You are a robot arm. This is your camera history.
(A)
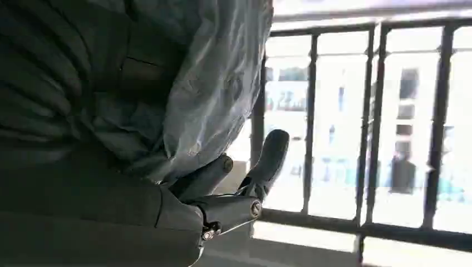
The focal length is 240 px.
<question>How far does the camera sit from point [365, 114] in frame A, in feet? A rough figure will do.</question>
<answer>8 feet</answer>
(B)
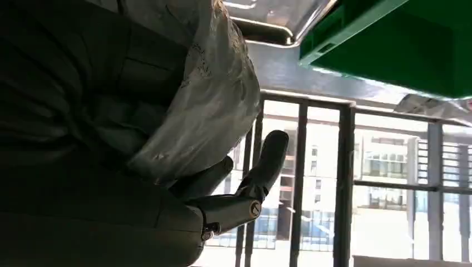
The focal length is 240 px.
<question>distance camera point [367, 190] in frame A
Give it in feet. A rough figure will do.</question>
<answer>8 feet</answer>
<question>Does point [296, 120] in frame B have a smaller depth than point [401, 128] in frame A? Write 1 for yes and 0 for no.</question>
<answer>0</answer>
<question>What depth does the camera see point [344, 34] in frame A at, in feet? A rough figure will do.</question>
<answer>8 feet</answer>
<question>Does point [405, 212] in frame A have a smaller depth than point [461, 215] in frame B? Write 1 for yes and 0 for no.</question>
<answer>1</answer>
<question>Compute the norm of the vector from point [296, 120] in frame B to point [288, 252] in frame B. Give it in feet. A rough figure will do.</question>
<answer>5 feet</answer>
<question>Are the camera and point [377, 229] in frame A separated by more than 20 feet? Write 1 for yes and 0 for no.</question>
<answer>0</answer>
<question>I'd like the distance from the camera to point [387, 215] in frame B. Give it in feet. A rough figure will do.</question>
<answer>9 feet</answer>
